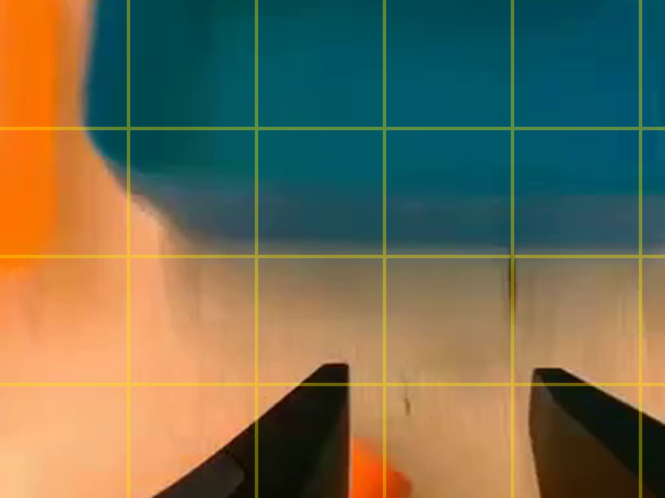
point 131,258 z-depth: 21.4 centimeters.
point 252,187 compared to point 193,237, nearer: Point 252,187.
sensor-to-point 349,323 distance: 21.3 centimeters.
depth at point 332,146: 22.9 centimeters.
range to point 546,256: 22.5 centimeters.
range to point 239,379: 20.5 centimeters.
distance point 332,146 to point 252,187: 6.8 centimeters.
